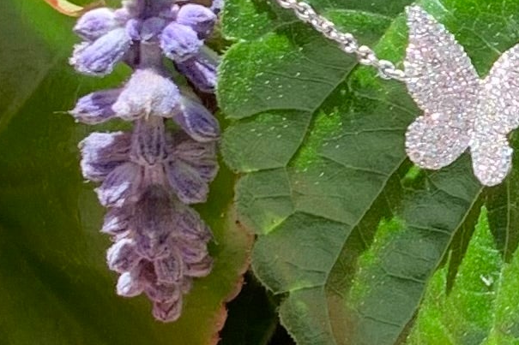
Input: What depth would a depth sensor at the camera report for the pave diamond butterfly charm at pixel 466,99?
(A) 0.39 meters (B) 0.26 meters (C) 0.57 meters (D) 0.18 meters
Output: (D)
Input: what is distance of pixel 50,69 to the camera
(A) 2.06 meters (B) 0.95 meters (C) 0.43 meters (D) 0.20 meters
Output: (D)
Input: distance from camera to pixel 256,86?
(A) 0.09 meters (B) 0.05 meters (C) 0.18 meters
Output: (C)
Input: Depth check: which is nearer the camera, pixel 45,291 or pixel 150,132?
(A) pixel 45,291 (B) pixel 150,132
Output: (B)
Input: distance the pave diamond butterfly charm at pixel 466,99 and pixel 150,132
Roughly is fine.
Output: 0.02 meters
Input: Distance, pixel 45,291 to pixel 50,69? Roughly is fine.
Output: 0.02 meters
